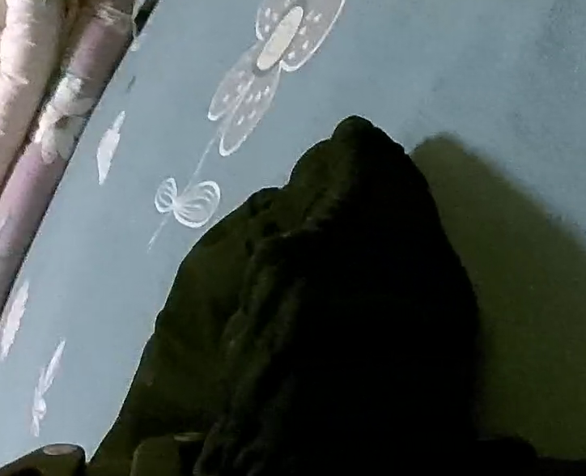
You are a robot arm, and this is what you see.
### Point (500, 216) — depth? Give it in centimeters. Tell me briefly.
About 15.2 centimetres from the camera.

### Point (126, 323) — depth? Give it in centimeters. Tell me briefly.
About 38.5 centimetres from the camera.

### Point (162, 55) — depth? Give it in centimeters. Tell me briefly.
About 63.8 centimetres from the camera.

